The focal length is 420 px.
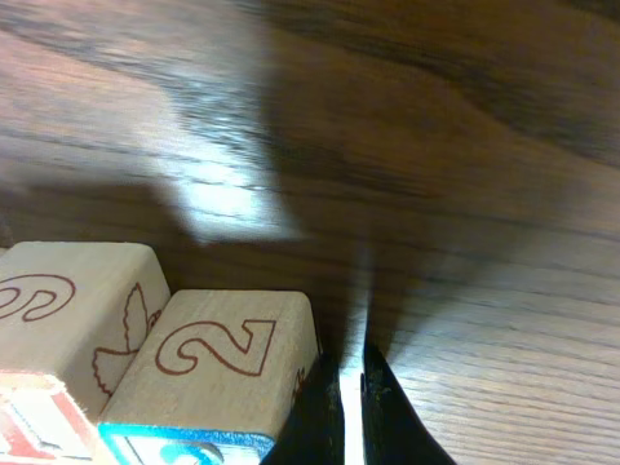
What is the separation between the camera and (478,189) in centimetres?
6.7

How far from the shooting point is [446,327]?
3.37 inches

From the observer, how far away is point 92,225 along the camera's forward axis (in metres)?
0.083

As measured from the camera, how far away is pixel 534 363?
0.088m

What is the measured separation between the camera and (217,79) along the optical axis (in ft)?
0.207

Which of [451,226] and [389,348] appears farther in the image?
[389,348]

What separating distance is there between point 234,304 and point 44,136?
4.4cm

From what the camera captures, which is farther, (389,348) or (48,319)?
(389,348)

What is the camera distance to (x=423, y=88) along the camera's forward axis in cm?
5.9

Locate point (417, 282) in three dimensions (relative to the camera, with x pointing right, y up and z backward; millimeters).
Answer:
(21, -10, -80)

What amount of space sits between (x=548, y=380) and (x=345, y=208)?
2.49 inches

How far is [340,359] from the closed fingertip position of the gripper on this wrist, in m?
0.005

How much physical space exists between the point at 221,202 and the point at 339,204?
0.021 metres

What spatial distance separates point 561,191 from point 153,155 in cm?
6.8

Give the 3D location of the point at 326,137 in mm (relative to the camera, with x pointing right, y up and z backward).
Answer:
(3, 15, -66)

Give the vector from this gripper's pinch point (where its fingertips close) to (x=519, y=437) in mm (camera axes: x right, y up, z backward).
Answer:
(48, -19, -10)

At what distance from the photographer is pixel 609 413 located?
94 mm

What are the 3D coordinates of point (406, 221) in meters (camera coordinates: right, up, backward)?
(0.017, 0.002, -0.072)

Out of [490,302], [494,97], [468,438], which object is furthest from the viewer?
[468,438]

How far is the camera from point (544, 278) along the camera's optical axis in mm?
75

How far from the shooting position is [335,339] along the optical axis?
0.092 meters

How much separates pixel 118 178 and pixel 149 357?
0.032 m

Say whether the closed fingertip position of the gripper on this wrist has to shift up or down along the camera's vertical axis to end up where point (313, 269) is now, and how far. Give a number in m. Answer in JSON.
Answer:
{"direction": "up", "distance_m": 0.027}

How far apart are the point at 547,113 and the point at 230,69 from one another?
1.83 inches

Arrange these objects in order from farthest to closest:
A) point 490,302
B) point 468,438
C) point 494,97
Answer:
point 468,438 > point 490,302 > point 494,97

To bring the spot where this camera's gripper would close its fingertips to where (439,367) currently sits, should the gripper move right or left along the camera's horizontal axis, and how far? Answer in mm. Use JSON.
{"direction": "right", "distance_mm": 23}

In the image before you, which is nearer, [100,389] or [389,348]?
[100,389]
